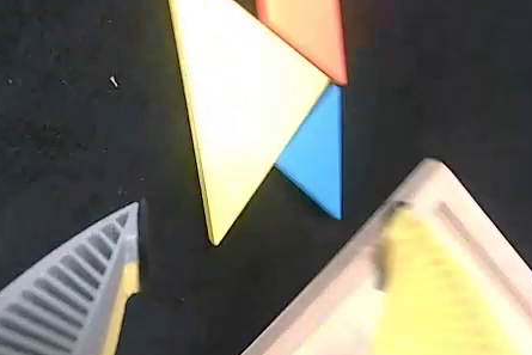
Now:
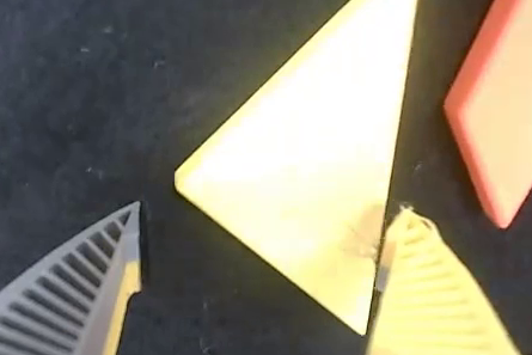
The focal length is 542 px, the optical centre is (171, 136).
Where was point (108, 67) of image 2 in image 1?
out of view
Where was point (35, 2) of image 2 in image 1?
out of view
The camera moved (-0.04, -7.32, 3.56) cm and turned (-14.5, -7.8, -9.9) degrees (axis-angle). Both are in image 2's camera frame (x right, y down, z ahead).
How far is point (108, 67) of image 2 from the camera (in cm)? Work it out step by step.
In image 1: out of view, so can't triangulate
Estimated depth ~ 11.2 cm
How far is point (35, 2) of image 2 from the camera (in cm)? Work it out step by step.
In image 1: out of view, so can't triangulate
Estimated depth ~ 10.6 cm
